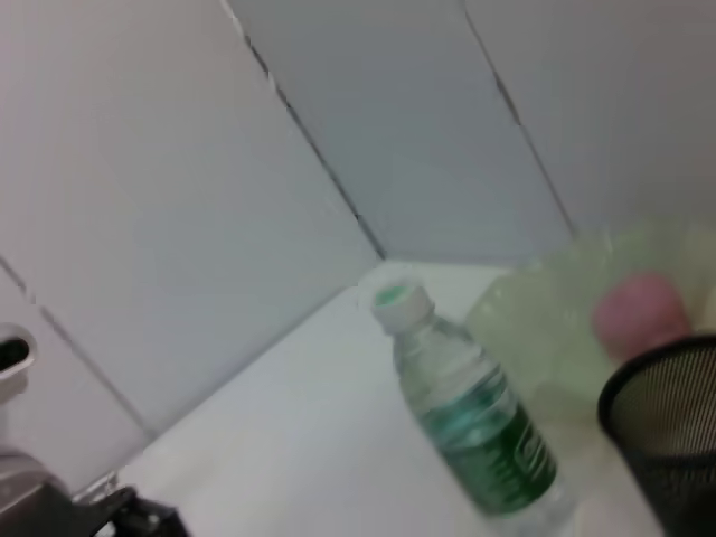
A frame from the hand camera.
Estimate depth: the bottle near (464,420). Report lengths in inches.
I'd estimate 14.2 in.
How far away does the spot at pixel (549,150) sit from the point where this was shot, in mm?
About 571 mm from the camera.
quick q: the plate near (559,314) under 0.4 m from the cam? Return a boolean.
false
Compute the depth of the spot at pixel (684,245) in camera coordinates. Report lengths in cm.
About 49.9 cm.
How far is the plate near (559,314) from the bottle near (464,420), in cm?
~23.5 cm
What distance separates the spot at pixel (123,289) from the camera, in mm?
It's roughly 819 mm from the lens.
